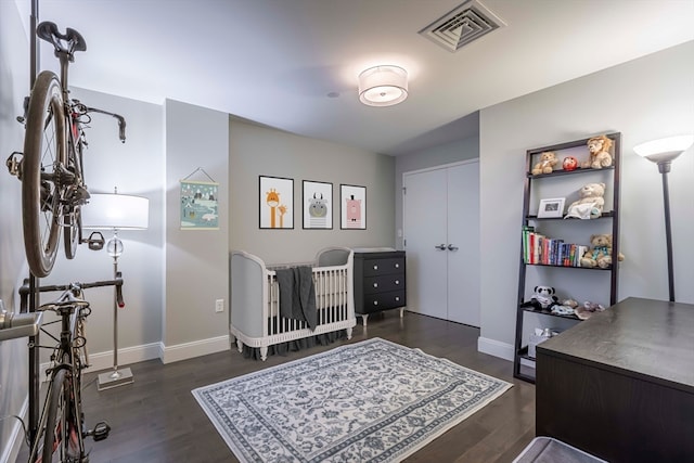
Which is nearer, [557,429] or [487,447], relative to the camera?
[557,429]

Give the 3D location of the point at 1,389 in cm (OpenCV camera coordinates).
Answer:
(-140, 64, 127)

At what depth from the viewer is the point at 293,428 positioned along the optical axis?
181 centimetres

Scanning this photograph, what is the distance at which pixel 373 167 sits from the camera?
15.2 feet

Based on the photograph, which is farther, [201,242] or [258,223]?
[258,223]

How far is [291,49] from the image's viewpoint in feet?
6.44

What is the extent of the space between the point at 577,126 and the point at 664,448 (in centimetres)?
229

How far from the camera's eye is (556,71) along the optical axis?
88.7 inches

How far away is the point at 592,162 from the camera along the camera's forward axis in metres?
2.22

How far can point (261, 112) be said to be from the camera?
9.86 feet

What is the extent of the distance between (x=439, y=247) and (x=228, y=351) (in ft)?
9.35

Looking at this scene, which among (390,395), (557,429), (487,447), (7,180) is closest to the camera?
(557,429)

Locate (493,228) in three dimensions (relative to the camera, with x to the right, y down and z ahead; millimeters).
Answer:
(1372, -30, 2922)

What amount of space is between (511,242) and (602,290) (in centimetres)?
73

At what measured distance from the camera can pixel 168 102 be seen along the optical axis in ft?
9.05

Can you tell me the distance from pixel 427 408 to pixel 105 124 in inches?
131

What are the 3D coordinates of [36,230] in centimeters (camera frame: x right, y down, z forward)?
(-84, 0, 85)

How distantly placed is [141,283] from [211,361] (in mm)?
944

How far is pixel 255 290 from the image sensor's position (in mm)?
2875

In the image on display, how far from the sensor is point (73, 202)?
4.37 ft

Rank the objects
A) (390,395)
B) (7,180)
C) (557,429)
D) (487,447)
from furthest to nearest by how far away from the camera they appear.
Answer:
(390,395) → (487,447) → (7,180) → (557,429)

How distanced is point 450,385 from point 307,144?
3.02 meters

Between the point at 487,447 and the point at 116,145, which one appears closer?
the point at 487,447
